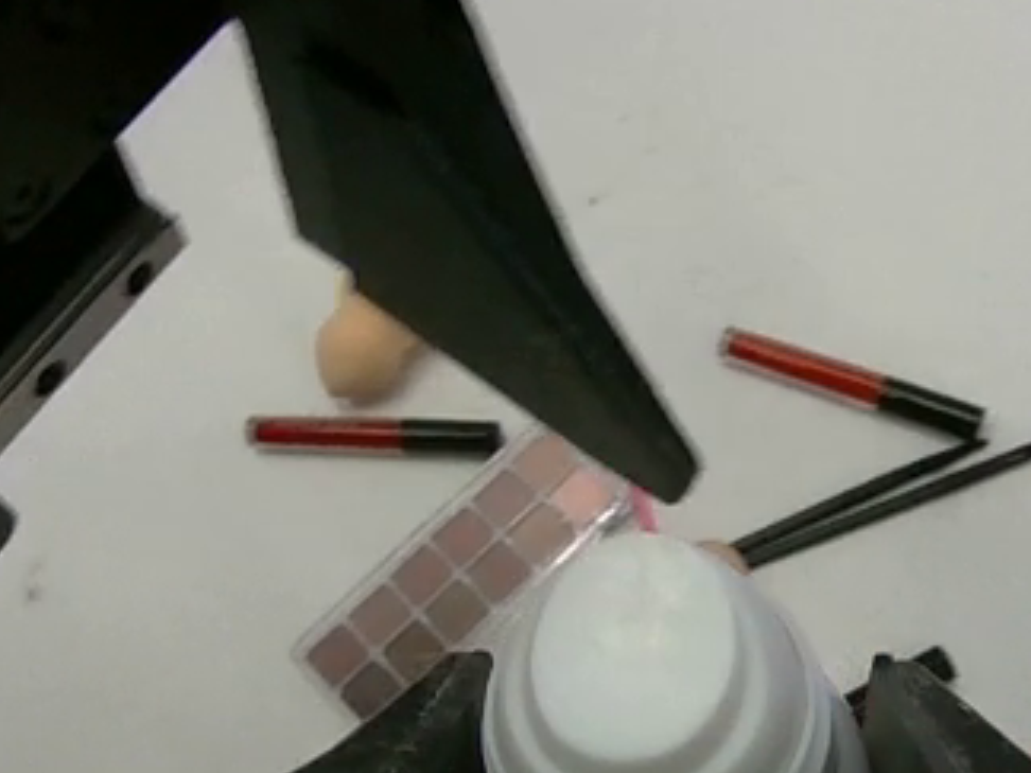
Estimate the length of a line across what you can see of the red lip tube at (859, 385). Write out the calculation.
True size: about 10.4 cm
Endpoints: (722, 339), (982, 426)
Apparent size = sqrt((982 - 722)^2 + (426 - 339)^2) = 274 px
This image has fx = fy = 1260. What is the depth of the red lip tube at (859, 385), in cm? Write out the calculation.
Distance = focal length * true size / apparent size = 1260 * 10.4 / 274 = 47.8 cm
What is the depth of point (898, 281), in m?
0.498
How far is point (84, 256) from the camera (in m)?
0.170
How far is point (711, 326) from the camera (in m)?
0.501
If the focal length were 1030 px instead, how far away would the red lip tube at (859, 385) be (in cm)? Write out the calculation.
Distance = focal length * true size / apparent size = 1030 * 10.4 / 274 = 39.1 cm
